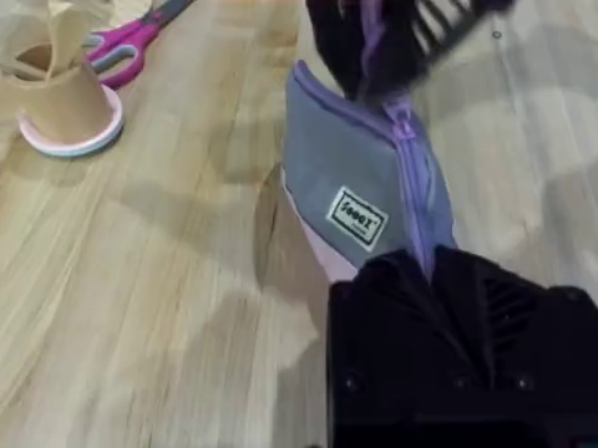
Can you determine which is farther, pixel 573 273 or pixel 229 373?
pixel 573 273

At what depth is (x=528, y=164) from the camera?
410mm

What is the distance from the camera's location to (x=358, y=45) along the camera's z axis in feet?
0.60

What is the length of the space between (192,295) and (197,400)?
0.07m

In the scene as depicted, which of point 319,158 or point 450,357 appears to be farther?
point 319,158

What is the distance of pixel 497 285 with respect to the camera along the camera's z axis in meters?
0.17

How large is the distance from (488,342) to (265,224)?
0.782 feet

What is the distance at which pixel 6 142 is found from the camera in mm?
385

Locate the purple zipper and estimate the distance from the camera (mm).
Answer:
(411,174), 189 mm

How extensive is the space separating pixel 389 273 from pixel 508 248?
9.28 inches

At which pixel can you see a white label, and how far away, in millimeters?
(355,218), 208 millimeters

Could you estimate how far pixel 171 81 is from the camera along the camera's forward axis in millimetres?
434

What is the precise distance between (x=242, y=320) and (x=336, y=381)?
19.7 cm

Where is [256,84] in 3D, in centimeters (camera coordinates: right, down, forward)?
(-4.1, -13.5, 44.0)

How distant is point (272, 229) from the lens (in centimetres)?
35.7

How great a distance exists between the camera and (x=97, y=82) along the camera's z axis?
36.3 centimetres

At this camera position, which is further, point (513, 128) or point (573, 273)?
point (513, 128)

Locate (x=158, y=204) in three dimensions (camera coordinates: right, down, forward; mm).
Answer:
(-110, -15, 363)

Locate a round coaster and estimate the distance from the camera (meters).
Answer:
[82, 147], 0.369 meters

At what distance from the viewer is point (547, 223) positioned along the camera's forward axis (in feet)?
1.24
